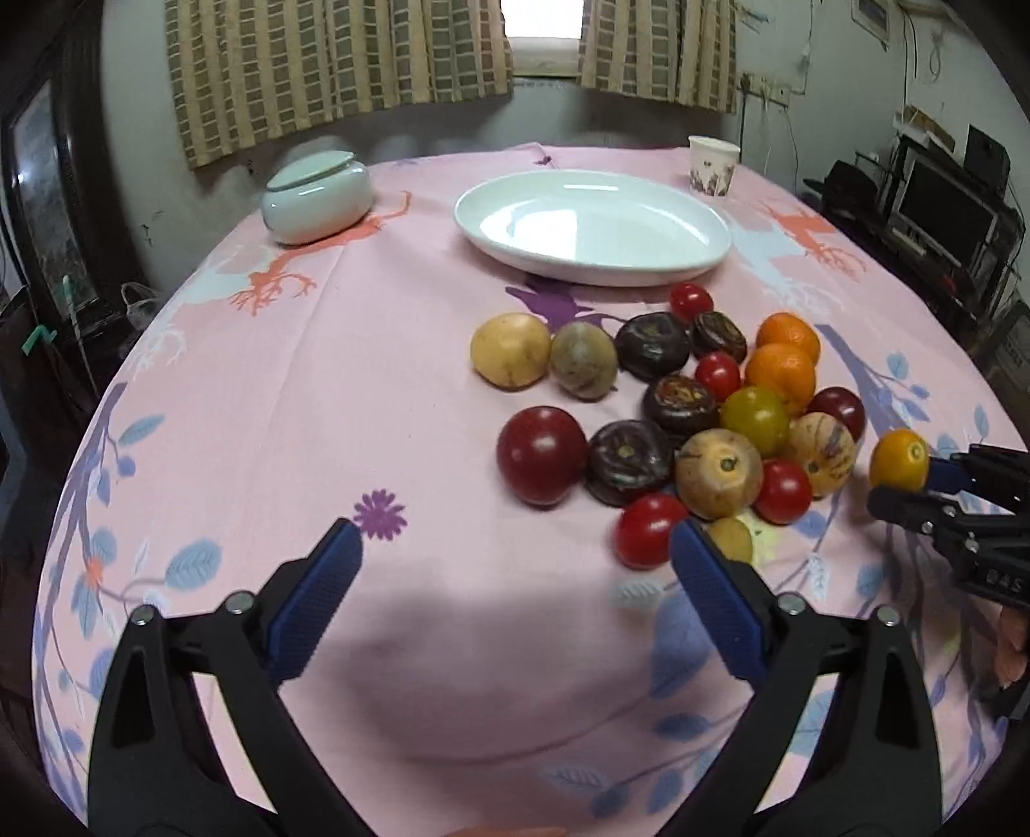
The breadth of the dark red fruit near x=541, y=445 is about 0.039 m.
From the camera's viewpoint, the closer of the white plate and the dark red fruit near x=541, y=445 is the dark red fruit.
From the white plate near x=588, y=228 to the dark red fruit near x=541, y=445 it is 0.277 m.
